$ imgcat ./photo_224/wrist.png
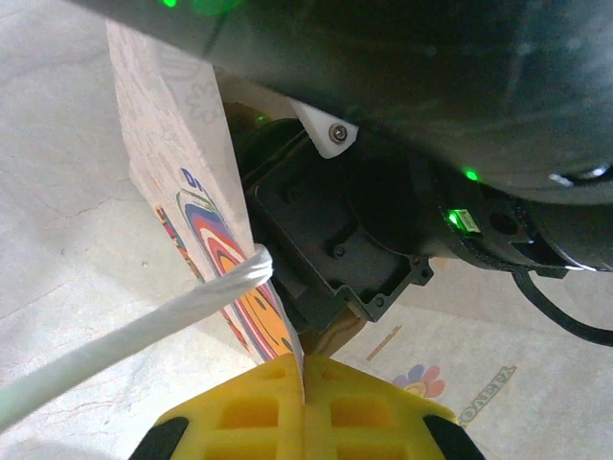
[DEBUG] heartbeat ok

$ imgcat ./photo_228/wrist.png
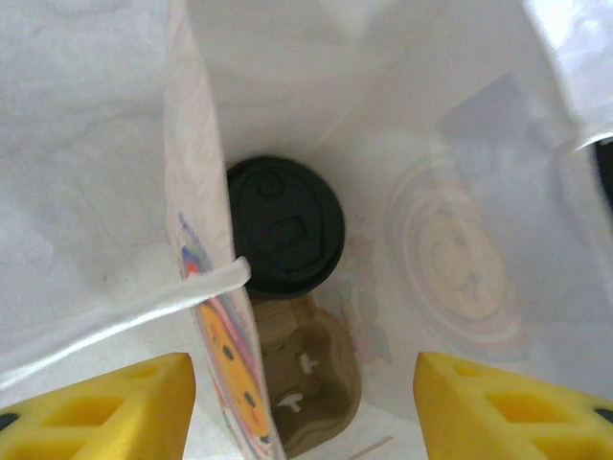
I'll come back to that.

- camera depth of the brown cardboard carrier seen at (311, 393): 325 mm
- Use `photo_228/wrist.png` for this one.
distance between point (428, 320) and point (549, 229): 102 mm
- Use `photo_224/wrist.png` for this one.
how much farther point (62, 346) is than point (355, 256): 161 mm
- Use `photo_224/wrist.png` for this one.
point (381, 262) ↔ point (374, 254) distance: 5 mm
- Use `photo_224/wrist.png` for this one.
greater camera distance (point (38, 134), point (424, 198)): Point (38, 134)
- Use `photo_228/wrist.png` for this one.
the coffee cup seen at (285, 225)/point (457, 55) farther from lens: The coffee cup seen at (285, 225)
